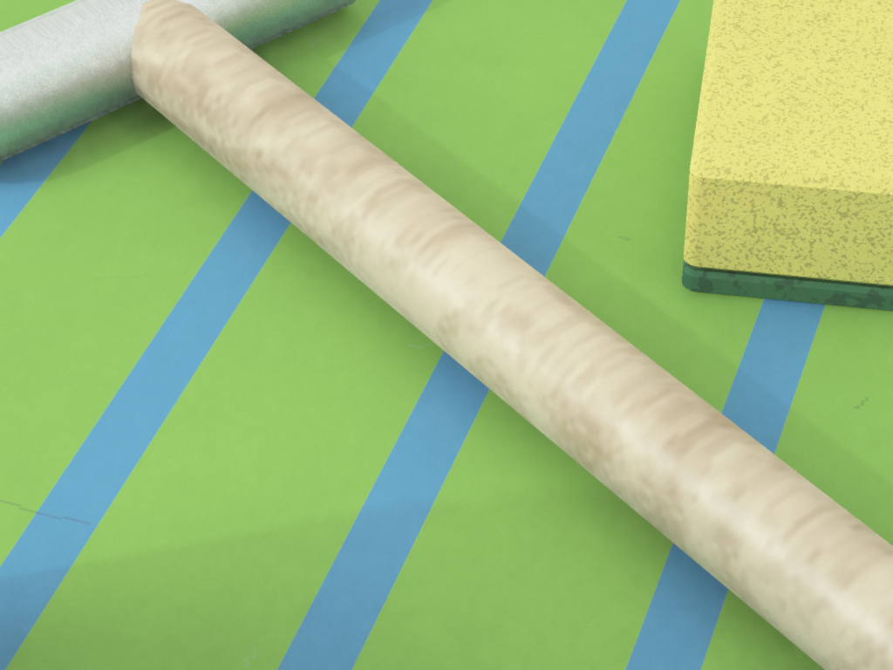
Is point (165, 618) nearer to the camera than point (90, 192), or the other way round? Point (165, 618)
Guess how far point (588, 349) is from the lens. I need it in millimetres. 422mm
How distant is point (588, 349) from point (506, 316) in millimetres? 20mm
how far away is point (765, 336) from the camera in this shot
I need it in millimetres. 462mm
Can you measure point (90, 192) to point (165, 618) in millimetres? 131mm
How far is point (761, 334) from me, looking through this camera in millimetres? 462mm
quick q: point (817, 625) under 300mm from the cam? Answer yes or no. No
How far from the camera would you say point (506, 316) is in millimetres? 432mm
